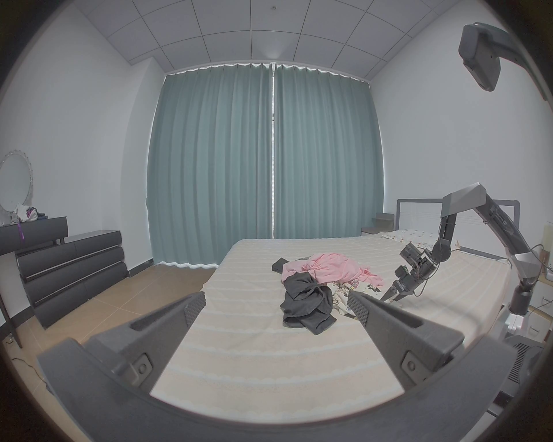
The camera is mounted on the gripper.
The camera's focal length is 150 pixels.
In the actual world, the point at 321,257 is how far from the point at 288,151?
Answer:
I get 1.48 m.
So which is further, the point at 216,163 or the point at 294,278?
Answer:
The point at 216,163.
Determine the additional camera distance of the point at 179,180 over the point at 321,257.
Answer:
The point at 179,180 is farther by 1.01 m.
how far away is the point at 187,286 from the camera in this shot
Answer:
Looks like 1.32 m.
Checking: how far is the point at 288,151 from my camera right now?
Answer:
Around 1.71 m.
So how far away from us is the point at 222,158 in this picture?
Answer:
Around 1.65 m.
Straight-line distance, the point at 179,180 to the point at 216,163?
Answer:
Around 0.52 m.
